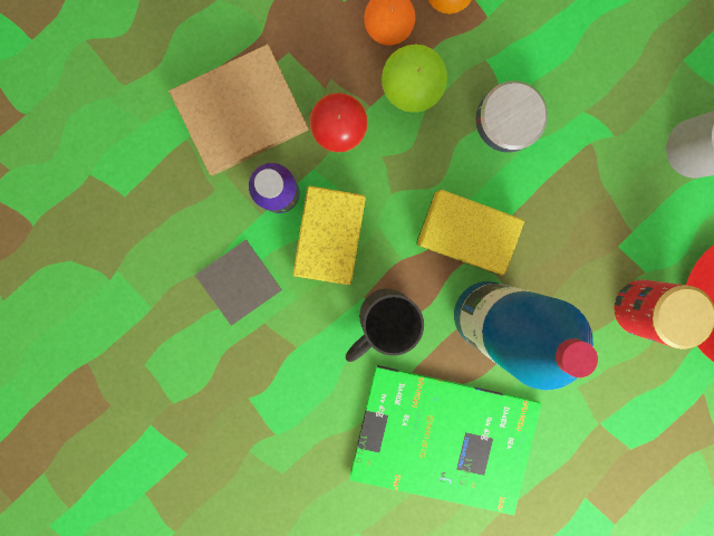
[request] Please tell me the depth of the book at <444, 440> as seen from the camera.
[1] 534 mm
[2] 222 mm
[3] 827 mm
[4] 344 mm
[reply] [3] 827 mm
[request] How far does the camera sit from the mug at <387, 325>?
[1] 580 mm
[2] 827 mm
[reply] [2] 827 mm
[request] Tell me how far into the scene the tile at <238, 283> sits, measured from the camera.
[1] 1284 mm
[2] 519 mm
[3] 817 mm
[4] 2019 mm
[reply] [3] 817 mm
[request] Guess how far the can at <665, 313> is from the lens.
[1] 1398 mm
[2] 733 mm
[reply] [2] 733 mm
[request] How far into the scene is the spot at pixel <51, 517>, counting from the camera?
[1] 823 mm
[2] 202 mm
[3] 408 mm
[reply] [1] 823 mm
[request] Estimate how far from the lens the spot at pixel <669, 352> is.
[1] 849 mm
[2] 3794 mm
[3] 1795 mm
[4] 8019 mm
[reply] [1] 849 mm
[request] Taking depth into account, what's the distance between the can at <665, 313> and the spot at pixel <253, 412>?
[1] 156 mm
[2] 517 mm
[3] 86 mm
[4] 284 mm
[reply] [2] 517 mm
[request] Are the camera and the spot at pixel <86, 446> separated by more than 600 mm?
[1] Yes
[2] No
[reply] [1] Yes
